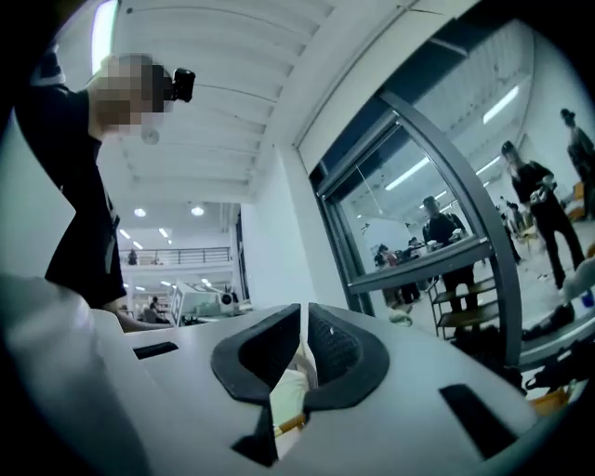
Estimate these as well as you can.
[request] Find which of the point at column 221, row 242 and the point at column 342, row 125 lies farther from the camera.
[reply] Between the point at column 342, row 125 and the point at column 221, row 242, the one that lies farther from the camera is the point at column 221, row 242.
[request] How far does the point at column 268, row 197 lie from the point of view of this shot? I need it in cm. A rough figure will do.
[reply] The estimated depth of the point at column 268, row 197 from the camera is 155 centimeters.
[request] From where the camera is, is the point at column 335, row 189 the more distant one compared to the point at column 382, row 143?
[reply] yes
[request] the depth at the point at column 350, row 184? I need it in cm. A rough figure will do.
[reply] In this image, the depth of the point at column 350, row 184 is roughly 102 centimeters.
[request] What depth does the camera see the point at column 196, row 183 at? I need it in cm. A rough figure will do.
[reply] The estimated depth of the point at column 196, row 183 from the camera is 179 centimeters.
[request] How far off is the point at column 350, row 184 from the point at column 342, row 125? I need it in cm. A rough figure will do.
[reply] The point at column 342, row 125 and the point at column 350, row 184 are 46 centimeters apart.
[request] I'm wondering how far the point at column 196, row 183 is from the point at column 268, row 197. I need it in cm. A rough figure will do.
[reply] The point at column 268, row 197 and the point at column 196, row 183 are 132 centimeters apart.
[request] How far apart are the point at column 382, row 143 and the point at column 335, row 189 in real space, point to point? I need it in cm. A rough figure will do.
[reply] The point at column 335, row 189 lies at a distance from the point at column 382, row 143 of about 47 centimeters.
